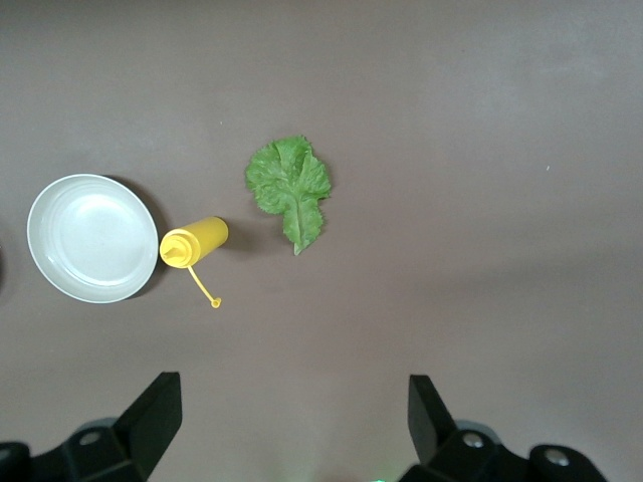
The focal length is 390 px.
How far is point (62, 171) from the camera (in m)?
0.599
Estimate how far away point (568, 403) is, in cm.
62.7
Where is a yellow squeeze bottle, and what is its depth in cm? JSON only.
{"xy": [186, 245], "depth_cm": 46.1}
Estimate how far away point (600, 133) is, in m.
0.541
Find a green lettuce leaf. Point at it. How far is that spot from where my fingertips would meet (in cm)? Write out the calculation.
Where the fingertips would meet: pixel (298, 383), depth: about 16.4 cm
Green lettuce leaf: pixel (288, 181), depth: about 57.1 cm
Ahead = object depth - fingertip depth = 57.1 - 16.4 = 40.7 cm
Right of the fingertips: about -4.0 cm
Down from the fingertips: about -14.9 cm
Straight-line distance = sqrt(ahead^2 + right^2 + down^2) = sqrt(40.7^2 + (-4.0)^2 + (-14.9)^2) = 43.5 cm
